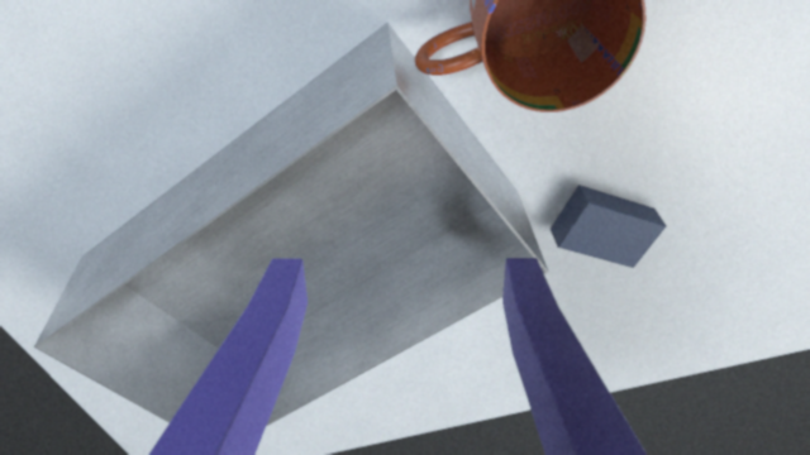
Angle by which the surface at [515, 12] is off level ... 0 degrees
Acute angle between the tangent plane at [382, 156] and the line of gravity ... 90 degrees
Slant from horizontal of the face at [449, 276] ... 90 degrees
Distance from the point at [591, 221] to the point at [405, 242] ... 0.16 metres
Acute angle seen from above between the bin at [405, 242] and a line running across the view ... 36 degrees
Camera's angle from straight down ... 38 degrees
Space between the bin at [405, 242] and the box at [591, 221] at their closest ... 0.05 metres
